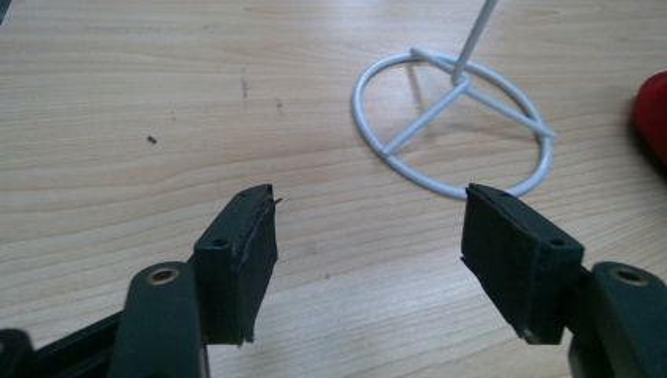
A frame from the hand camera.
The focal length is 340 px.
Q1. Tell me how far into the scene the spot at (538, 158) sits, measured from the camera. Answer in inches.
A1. Around 8.8 inches.

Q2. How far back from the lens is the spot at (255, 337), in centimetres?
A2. I'd say 13.9 centimetres.

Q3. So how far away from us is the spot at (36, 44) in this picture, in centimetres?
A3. Roughly 22.2 centimetres from the viewpoint.

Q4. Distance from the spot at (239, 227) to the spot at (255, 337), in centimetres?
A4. Looks like 8.2 centimetres.

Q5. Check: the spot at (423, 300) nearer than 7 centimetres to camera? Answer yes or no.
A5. No

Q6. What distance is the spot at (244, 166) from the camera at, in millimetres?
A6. Maybe 188 millimetres.

